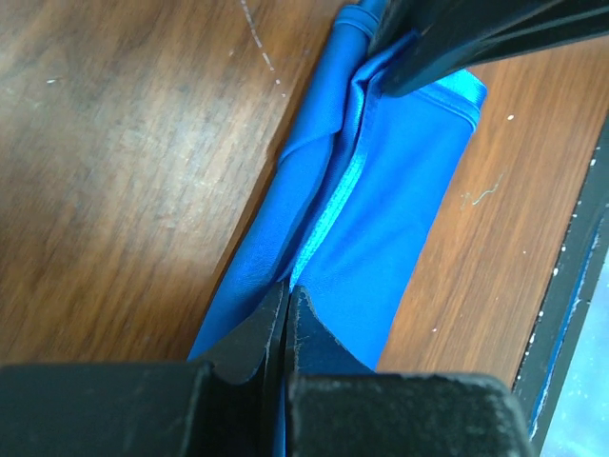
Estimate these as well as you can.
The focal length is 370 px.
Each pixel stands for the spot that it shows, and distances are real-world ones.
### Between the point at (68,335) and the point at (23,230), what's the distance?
Approx. 3 centimetres

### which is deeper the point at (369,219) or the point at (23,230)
The point at (369,219)

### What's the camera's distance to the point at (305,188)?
Approx. 15 centimetres

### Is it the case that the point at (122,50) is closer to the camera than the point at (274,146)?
Yes

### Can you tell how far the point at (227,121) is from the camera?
Approx. 13 centimetres

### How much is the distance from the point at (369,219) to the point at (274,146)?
Approx. 5 centimetres

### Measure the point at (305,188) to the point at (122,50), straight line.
Approx. 8 centimetres

